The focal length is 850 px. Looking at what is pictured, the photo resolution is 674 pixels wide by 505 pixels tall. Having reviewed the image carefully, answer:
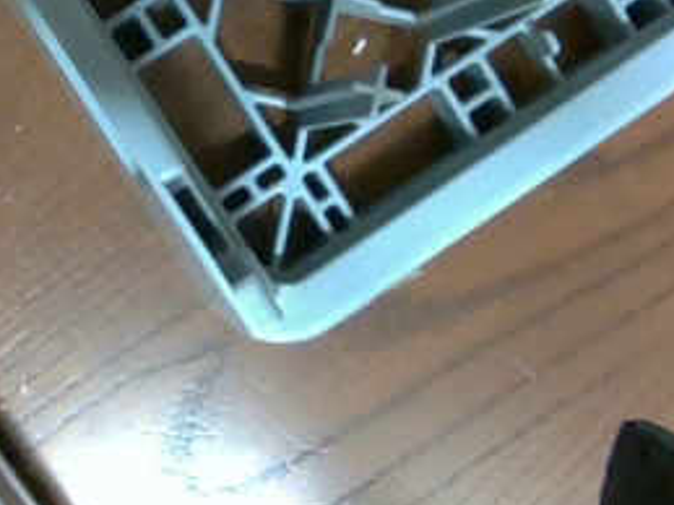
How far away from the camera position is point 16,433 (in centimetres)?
28.8

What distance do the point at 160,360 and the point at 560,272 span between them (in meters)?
0.151

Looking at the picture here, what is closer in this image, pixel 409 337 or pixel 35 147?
pixel 35 147

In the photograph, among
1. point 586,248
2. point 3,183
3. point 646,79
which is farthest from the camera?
point 586,248

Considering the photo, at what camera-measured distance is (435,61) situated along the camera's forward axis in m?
0.305

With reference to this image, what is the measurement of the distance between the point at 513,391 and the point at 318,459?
0.251 feet

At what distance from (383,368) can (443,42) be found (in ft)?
0.388

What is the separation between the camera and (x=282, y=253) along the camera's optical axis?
0.294 meters

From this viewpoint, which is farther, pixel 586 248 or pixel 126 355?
pixel 586 248

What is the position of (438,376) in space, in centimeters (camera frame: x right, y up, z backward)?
(3.5, -4.5, -32.5)

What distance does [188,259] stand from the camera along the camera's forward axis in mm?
297

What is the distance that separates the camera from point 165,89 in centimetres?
28.2

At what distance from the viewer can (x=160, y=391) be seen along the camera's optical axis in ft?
0.983

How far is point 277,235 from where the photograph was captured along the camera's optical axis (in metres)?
0.292

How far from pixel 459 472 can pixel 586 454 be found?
49mm

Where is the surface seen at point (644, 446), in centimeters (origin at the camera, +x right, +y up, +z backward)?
(3.1, -2.0, -9.8)

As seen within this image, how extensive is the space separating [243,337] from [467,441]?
0.303ft

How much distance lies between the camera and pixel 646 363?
13.58 inches

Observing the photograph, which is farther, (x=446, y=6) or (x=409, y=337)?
(x=409, y=337)

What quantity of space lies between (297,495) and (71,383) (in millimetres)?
92

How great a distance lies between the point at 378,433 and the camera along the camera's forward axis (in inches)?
12.66

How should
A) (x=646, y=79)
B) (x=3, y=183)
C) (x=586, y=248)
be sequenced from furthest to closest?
1. (x=586, y=248)
2. (x=646, y=79)
3. (x=3, y=183)

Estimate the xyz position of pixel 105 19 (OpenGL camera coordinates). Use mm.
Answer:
(-77, 77, -268)
